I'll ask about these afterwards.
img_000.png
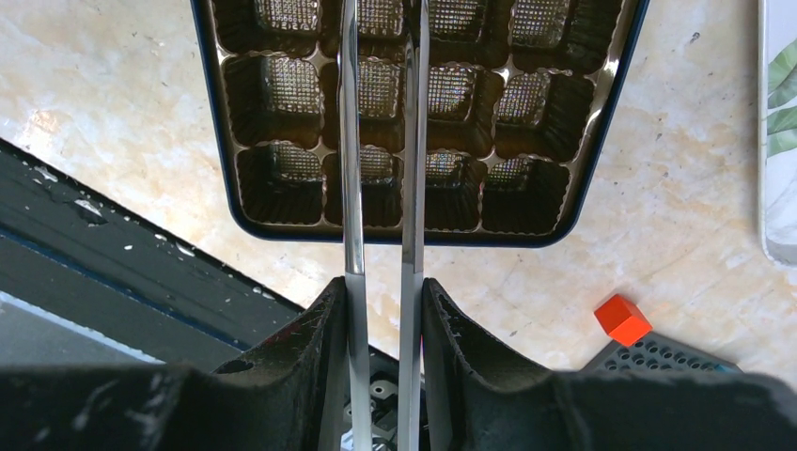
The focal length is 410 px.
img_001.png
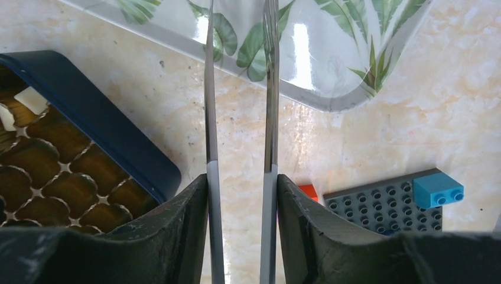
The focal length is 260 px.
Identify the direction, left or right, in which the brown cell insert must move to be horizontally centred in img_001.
right
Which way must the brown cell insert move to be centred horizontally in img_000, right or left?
left
